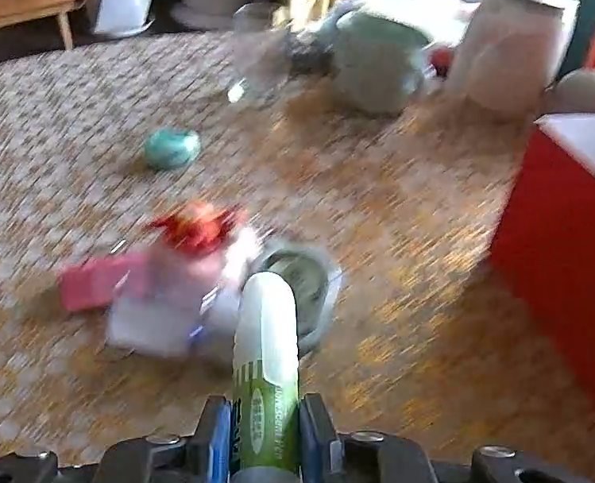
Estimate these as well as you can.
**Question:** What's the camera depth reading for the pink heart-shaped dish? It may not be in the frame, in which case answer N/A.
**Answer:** N/A

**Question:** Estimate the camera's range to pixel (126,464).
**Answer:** around 8.9 cm

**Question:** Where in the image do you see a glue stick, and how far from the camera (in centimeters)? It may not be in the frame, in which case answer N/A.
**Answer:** (266,367), 14.8 cm

